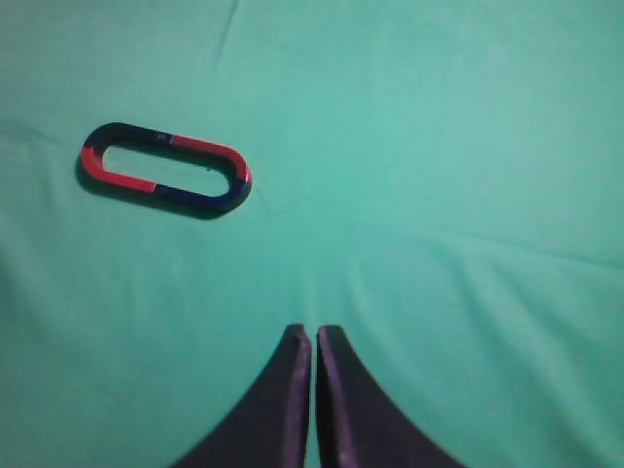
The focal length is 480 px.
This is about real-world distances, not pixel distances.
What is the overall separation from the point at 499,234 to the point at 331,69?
0.240m

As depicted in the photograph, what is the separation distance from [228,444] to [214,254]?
0.406 metres

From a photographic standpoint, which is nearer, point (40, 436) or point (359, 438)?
point (359, 438)

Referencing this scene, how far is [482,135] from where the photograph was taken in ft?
1.571

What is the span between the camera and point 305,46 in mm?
516

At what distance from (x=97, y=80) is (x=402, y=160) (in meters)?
0.337

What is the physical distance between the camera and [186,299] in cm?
45.3

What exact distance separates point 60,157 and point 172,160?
0.117 meters

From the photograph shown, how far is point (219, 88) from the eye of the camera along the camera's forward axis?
0.512 m

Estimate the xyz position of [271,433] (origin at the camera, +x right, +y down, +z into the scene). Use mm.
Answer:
(-6, 32, 70)

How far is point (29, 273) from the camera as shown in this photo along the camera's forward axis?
45.8 centimetres

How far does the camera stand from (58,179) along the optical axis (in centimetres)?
49.1

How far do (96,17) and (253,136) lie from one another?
0.766 ft

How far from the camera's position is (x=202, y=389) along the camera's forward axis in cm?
43.2

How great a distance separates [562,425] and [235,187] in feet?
1.178

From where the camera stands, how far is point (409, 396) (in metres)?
0.424

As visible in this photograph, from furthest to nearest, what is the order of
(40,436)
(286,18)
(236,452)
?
(286,18) → (40,436) → (236,452)

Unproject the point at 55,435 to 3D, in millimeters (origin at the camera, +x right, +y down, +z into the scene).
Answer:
(-226, 191, 421)

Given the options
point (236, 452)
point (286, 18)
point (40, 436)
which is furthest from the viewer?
point (286, 18)

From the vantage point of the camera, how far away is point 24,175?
1.620 ft

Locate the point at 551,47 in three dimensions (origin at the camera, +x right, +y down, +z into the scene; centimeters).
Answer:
(24.3, -17.4, 49.5)
